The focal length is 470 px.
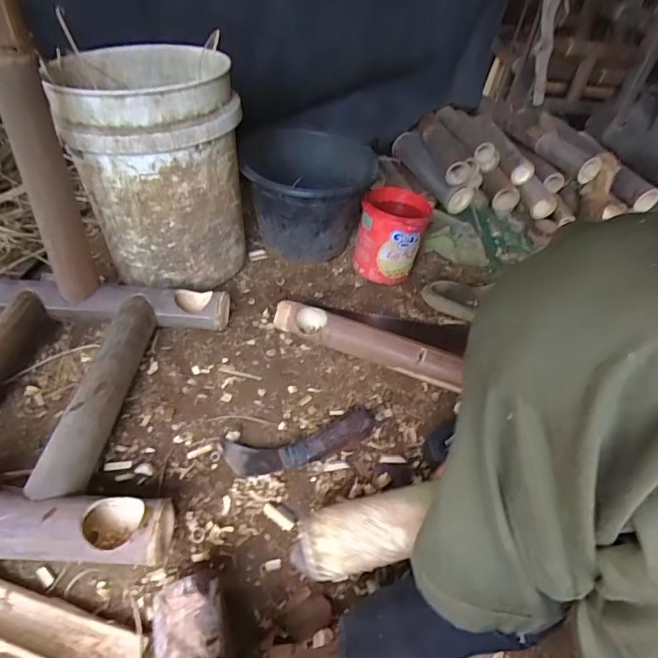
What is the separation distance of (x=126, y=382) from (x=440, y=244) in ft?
2.50

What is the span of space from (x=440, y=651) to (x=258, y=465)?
32.1 centimetres

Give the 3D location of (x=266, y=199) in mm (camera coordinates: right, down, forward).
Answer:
(-121, -249, 906)

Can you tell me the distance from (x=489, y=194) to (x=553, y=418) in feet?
3.93

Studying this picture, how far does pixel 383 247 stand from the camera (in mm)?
950

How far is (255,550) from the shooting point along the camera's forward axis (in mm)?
571

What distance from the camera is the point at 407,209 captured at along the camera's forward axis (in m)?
1.03

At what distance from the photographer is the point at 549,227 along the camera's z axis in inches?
47.45

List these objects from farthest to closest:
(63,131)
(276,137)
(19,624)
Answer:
(276,137)
(63,131)
(19,624)

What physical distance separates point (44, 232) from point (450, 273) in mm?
786

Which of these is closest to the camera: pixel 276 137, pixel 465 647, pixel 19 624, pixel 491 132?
pixel 465 647

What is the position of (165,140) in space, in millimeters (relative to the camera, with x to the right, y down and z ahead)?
(-235, -271, 675)

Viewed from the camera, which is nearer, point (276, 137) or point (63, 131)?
point (63, 131)

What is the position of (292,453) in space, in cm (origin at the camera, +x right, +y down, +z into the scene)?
(-5.1, 17.4, 65.6)

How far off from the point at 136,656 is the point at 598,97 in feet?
8.18

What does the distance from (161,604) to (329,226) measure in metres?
0.70

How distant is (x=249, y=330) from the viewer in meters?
0.85

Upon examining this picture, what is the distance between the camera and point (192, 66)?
842 mm

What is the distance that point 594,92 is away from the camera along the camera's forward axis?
2.03 meters

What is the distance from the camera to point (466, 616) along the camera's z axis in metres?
0.39

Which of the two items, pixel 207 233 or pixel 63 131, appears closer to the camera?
pixel 63 131

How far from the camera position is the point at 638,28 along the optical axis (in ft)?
6.77

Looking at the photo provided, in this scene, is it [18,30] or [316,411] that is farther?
[316,411]
